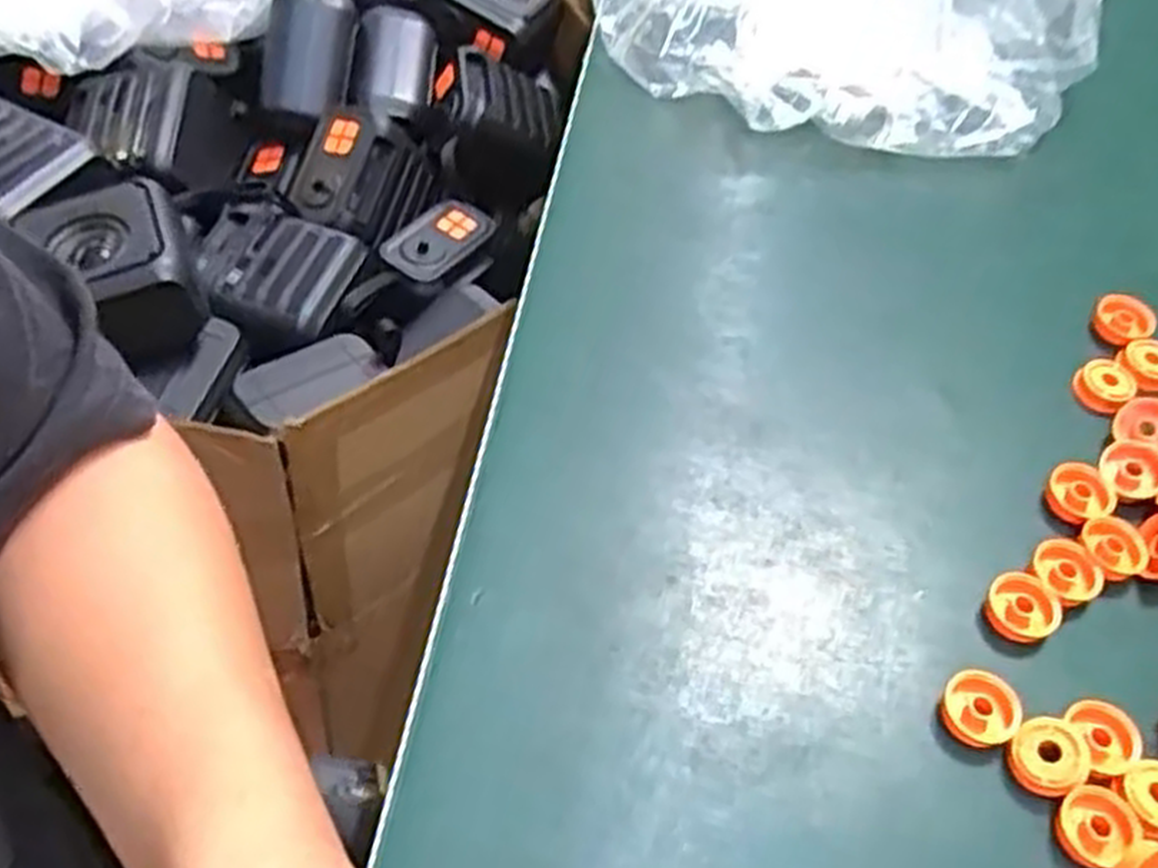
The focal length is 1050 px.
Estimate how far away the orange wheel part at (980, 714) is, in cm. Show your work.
Edge pixels: (937, 709), (1023, 709)
Real size ≈ 3.0 cm
Apparent size = 1023 - 937 = 86 px
Distance from the camera = focal length × real size / apparent size = 1050 × 3.0 / 86 = 36.6 cm
